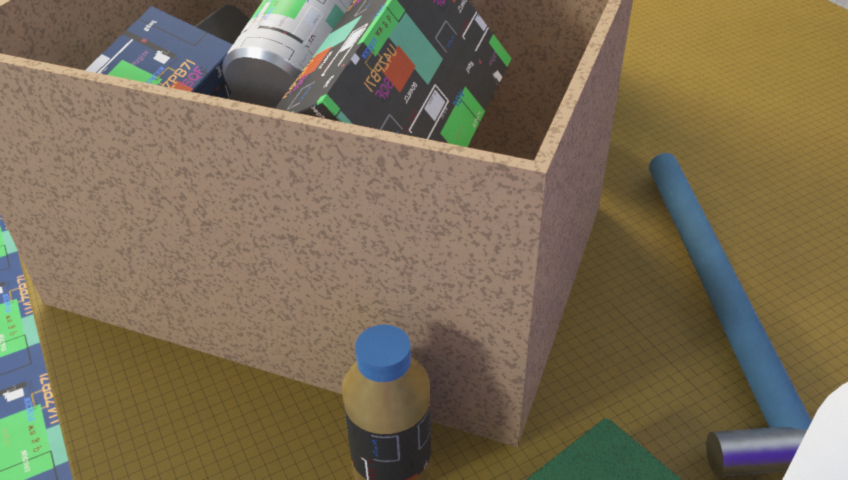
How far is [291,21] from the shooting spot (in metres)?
0.506

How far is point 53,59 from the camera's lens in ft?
1.863

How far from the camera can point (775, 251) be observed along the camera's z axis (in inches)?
25.70

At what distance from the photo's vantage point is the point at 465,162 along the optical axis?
0.386 meters

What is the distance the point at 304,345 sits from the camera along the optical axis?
1.745ft

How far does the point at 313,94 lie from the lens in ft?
1.445

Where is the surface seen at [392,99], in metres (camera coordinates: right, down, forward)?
(-0.018, -0.080, 0.459)

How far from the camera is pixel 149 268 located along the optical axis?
0.540 metres

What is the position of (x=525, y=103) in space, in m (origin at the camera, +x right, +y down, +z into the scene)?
(0.082, -0.110, 0.651)

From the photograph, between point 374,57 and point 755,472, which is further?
point 755,472

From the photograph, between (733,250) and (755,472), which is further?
(733,250)

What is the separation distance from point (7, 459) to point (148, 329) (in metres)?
0.979

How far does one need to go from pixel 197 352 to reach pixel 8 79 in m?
0.223

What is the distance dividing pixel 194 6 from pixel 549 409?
0.460 m

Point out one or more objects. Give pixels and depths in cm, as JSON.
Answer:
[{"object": "bottle", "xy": [387, 408], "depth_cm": 43.9}]

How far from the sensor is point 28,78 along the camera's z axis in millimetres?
461

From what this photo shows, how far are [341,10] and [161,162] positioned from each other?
0.158 metres

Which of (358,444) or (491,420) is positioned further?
(491,420)
